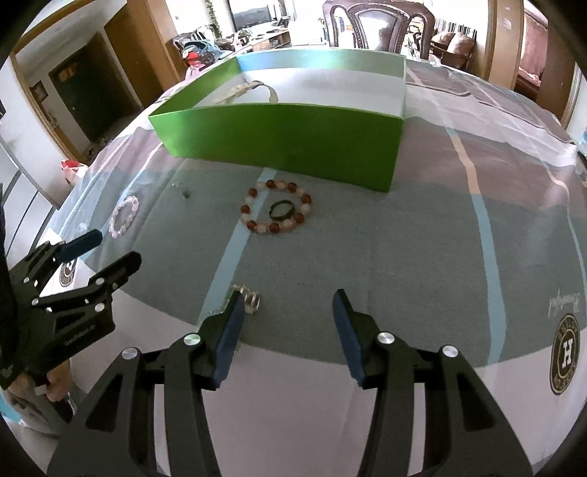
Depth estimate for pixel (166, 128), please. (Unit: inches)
8.4 in

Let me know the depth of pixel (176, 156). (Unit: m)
0.261 m

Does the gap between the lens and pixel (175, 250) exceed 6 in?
Yes

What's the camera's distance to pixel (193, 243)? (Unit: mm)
185 mm

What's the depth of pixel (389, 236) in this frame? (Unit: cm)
15.7 cm

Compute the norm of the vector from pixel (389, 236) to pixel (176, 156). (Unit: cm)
27.2 cm

